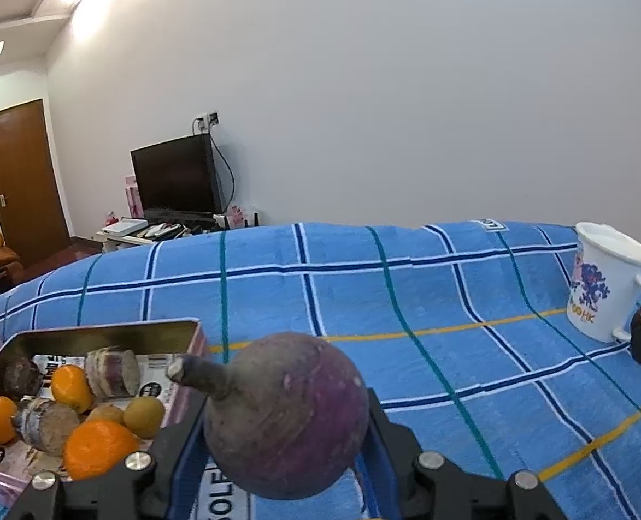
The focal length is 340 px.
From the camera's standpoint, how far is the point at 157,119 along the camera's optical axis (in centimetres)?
190.7

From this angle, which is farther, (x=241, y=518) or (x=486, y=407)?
(x=486, y=407)

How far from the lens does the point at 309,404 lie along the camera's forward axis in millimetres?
83

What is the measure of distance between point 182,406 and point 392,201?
1.283m

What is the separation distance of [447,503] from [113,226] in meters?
2.484

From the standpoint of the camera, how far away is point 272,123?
150.0 centimetres

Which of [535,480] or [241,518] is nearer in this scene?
[535,480]

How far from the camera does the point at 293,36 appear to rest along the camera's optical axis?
1267 millimetres

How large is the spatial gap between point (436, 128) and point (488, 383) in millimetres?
1140

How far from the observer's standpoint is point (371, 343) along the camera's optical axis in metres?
0.266

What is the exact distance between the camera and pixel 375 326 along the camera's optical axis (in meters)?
0.288

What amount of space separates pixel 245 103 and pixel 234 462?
1715mm

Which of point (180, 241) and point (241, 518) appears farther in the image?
point (180, 241)

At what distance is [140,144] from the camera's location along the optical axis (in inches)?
82.33

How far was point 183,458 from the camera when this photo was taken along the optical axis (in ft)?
0.251

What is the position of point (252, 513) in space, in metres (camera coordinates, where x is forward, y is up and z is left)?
(0.129, -0.126, 0.032)

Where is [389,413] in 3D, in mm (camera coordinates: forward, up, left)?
(193, -96, -46)
